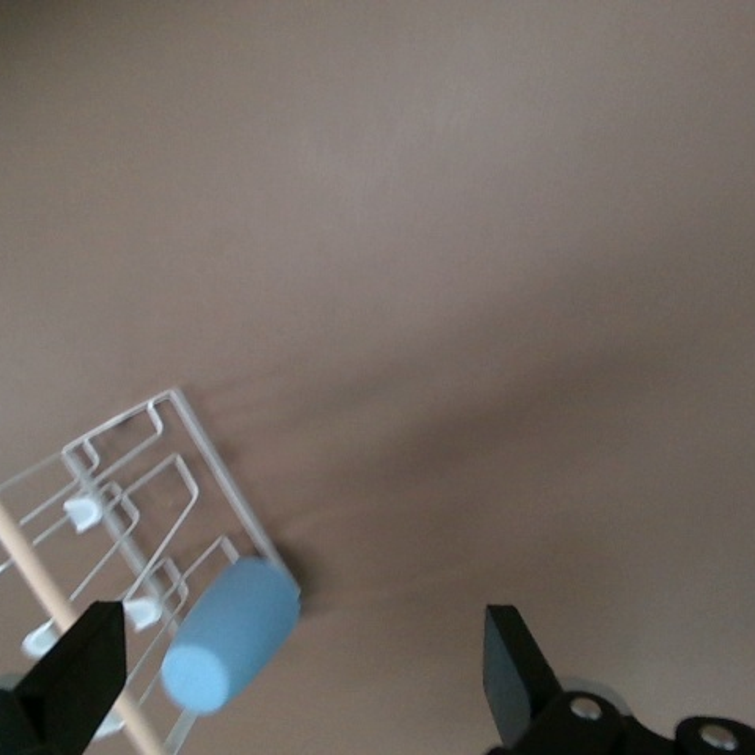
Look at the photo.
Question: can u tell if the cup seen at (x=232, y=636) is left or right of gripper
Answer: Left.

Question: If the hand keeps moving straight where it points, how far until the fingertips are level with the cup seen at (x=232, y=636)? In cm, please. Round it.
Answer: It's 27 cm.

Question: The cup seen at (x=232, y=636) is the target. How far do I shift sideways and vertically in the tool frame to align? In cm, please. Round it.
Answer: Shift 7 cm to the left and 15 cm down.

